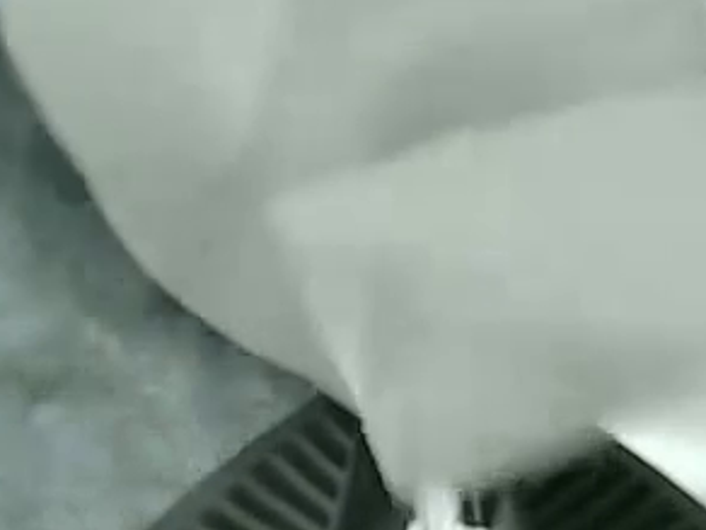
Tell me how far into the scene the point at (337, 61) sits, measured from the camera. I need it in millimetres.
122 millimetres

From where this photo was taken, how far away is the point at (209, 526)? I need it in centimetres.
12.7 centimetres

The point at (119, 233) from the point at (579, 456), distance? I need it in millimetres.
66 millimetres

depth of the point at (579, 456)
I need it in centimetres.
13.9 centimetres

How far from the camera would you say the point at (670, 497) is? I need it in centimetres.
12.7 centimetres

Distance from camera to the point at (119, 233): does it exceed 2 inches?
Yes

